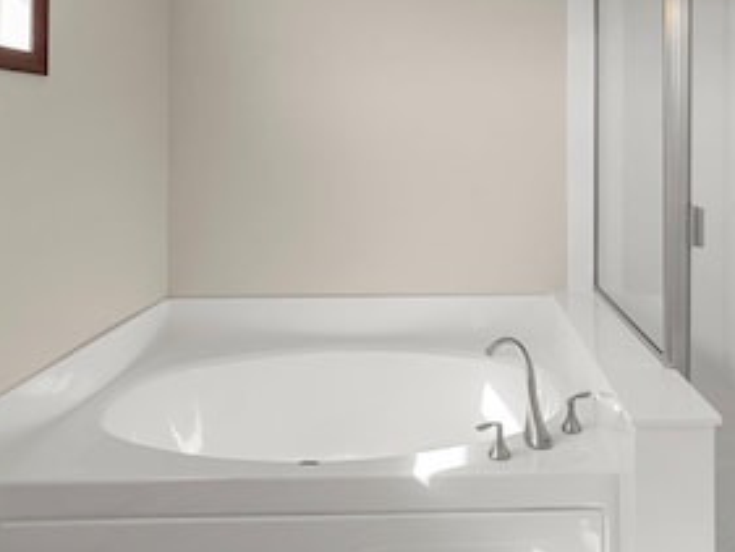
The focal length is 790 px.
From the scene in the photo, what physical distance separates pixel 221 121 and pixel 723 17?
1802mm

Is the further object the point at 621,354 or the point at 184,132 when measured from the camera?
the point at 184,132

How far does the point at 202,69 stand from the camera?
2.92 meters

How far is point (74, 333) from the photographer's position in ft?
7.85

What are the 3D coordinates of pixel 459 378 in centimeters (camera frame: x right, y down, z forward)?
(33, 34, 275)

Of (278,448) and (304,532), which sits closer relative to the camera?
(304,532)

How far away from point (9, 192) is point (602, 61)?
1.88 m

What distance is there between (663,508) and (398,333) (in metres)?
1.46

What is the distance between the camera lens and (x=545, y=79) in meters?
2.81

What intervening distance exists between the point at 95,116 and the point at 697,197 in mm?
1742

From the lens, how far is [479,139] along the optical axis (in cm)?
286

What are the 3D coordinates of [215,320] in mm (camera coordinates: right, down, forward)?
(-539, 150, 3046)

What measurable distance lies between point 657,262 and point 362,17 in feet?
4.76

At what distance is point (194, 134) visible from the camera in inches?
116

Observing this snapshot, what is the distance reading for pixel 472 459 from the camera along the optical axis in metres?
1.84

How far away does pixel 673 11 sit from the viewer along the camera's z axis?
1849 mm

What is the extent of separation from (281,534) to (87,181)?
1.20 metres

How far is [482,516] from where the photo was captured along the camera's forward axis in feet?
5.86

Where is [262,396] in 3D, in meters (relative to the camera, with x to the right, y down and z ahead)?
(-0.34, 0.40, 2.85)

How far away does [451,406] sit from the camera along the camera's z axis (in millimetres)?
2766
